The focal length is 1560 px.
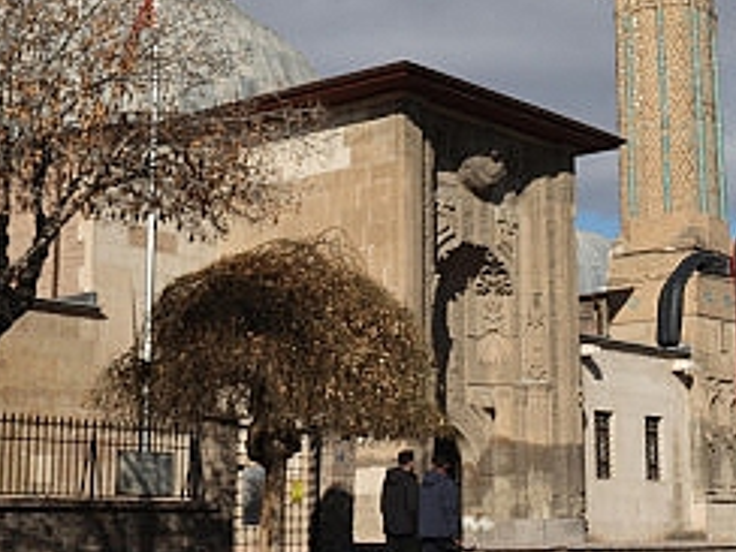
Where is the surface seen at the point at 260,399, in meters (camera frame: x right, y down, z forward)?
(-1.28, 1.50, 19.62)

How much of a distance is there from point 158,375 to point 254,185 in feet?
9.34

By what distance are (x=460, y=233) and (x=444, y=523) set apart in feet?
46.1

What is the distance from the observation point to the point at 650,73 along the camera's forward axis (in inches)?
2025

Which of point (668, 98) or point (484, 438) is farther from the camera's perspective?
point (668, 98)

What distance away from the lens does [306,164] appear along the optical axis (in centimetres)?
3247

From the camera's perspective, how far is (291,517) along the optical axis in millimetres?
28888

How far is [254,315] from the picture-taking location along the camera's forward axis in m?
19.8

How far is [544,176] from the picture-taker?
115 ft

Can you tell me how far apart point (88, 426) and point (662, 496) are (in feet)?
67.6

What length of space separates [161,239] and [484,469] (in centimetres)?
824

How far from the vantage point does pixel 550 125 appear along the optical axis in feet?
113

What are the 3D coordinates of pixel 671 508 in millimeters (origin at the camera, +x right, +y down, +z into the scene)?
(7660, 5889, 39448)

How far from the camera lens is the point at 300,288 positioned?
20064 millimetres

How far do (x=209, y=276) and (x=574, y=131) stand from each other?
53.7 ft

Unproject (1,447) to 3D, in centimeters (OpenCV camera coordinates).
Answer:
(-472, 221, 2141)

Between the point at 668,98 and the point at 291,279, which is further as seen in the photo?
the point at 668,98

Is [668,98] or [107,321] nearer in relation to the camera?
[107,321]

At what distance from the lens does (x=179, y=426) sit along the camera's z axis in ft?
72.1

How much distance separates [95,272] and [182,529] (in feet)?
34.6

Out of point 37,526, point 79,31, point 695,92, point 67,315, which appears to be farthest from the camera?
point 695,92

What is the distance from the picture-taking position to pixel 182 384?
19.6 meters

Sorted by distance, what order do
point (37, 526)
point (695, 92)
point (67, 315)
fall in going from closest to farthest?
point (37, 526) → point (67, 315) → point (695, 92)
